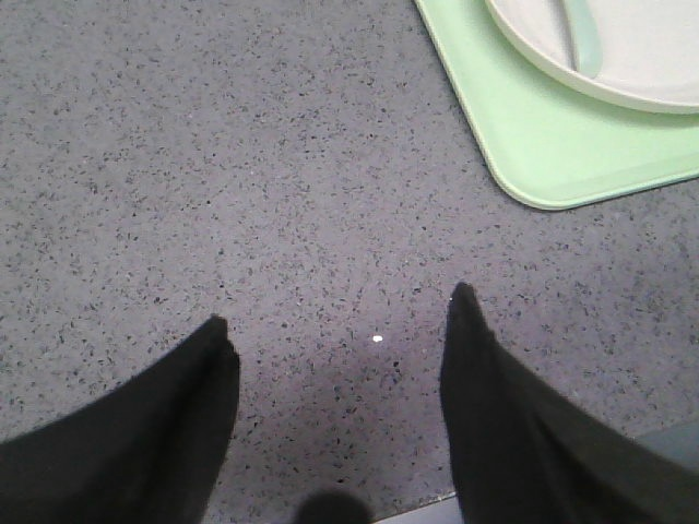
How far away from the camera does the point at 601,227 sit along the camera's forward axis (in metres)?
0.30

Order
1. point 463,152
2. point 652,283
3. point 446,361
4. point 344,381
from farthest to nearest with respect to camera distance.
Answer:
point 463,152 > point 652,283 > point 344,381 > point 446,361

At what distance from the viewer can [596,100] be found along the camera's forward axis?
1.118 ft

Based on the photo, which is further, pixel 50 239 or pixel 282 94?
pixel 282 94

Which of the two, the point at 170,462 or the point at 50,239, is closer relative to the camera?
the point at 170,462

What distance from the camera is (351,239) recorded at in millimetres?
298

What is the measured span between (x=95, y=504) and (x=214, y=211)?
0.821ft

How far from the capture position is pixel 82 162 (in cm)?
31.6

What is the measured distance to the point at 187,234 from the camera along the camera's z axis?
29.8 cm

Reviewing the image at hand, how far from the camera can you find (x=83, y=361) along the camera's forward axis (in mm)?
267

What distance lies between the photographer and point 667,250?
0.982 ft

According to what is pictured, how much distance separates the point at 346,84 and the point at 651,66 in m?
0.20

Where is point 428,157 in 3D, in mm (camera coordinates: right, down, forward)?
(47, -48, 322)

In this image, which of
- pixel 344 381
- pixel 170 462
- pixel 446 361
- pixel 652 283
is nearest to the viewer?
pixel 170 462

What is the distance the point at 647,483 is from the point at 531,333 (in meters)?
0.22

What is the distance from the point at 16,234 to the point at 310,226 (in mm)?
160

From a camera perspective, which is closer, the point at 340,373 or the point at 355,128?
the point at 340,373

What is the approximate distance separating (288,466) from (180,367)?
178 mm

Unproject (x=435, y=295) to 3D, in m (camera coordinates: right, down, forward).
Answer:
(0.045, 0.031, 0.285)

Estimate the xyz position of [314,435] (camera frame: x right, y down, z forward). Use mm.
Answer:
(-17, 94, 255)

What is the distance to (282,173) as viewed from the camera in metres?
0.32

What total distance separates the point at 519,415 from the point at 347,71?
0.30 meters

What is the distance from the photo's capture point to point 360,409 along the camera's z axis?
0.854 ft
